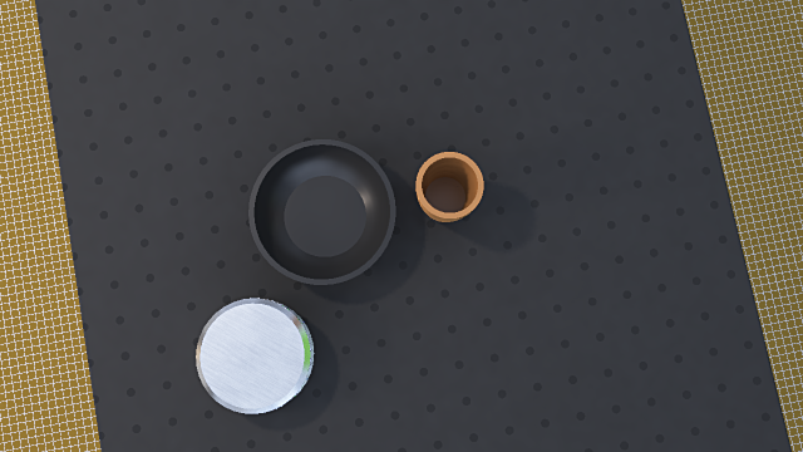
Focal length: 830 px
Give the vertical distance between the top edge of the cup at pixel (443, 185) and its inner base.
56 mm
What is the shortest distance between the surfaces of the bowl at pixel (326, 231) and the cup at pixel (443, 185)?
17 mm
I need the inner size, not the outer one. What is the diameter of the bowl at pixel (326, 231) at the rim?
103 mm
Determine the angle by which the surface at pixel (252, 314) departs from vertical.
90°
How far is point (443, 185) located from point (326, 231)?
100 mm
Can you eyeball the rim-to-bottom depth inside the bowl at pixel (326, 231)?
27 mm
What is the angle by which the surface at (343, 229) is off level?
0°
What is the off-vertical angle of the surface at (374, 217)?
50°
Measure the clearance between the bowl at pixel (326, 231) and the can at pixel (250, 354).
21 mm
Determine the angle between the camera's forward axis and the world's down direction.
7°
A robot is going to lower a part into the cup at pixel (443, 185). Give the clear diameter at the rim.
41 mm
